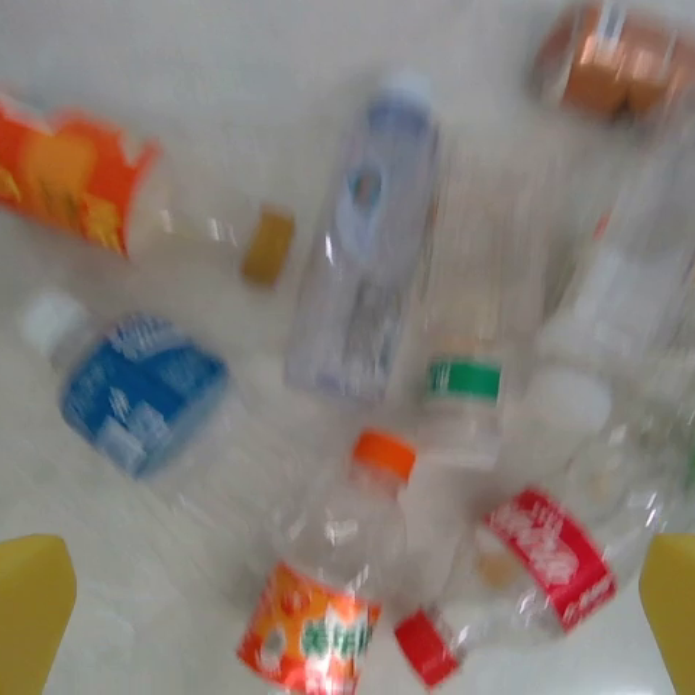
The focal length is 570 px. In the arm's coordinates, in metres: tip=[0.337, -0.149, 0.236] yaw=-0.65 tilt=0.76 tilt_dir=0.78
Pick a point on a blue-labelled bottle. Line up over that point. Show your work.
Blue-labelled bottle: pixel (136, 391)
Going straight down, the gripper lands at: (304, 538)
Error right in the picture ≈ -0.073 m
Error up in the picture ≈ 0.059 m
Picture right, in the arm's axes = (cos(yaw), sin(yaw)) = (cos(-0.65), sin(-0.65)) = (0.796, -0.605)
Picture up, in the arm's axes = (-sin(yaw), cos(yaw)) = (0.605, 0.796)
Move = error right × picture right + error up × picture up = -0.073 × (0.796, -0.605) + 0.059 × (0.605, 0.796) = (-0.022, 0.091) m
Goal = tip + move = (0.337, -0.149) + (-0.022, 0.091) = (0.315, -0.058) m
Length of the move = √((-0.022)² + 0.091²) = 0.094 m
Lined up to begin with (within 0.02 m)? 0.094 ≥ 0.02, so no
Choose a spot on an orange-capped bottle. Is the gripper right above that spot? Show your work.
Orange-capped bottle: pixel (332, 579)
Going straight down, the gripper lands at: (304, 538)
Error right in the picture ≈ 0.011 m
Error up in the picture ≈ -0.016 m
Picture right, in the arm's axes = (cos(yaw), sin(yaw)) = (cos(-0.65), sin(-0.65)) = (0.796, -0.605)
Picture up, in the arm's axes = (-sin(yaw), cos(yaw)) = (0.605, 0.796)
Move = error right × picture right + error up × picture up = 0.011 × (0.796, -0.605) + (-0.016) × (0.605, 0.796) = (-0.001, -0.019) m
Goal = tip + move = (0.337, -0.149) + (-0.001, -0.019) = (0.336, -0.168) m
Length of the move = √((-0.001)² + (-0.019)²) = 0.019 m
Lined up (within 0.02 m)? 0.019 < 0.02, so yes
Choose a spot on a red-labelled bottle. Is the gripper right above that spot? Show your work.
Red-labelled bottle: pixel (536, 563)
Going straight down, the gripper lands at: (304, 538)
Error right in the picture ≈ 0.098 m
Error up in the picture ≈ -0.011 m
Picture right, in the arm's axes = (cos(yaw), sin(yaw)) = (cos(-0.65), sin(-0.65)) = (0.796, -0.605)
Picture up, in the arm's axes = (-sin(yaw), cos(yaw)) = (0.605, 0.796)
Move = error right × picture right + error up × picture up = 0.098 × (0.796, -0.605) + (-0.011) × (0.605, 0.796) = (0.071, -0.068) m
Goal = tip + move = (0.337, -0.149) + (0.071, -0.068) = (0.408, -0.217) m
Length of the move = √(0.071² + (-0.068)²) = 0.098 m
Lined up (within 0.02 m)? 0.098 ≥ 0.02, so no
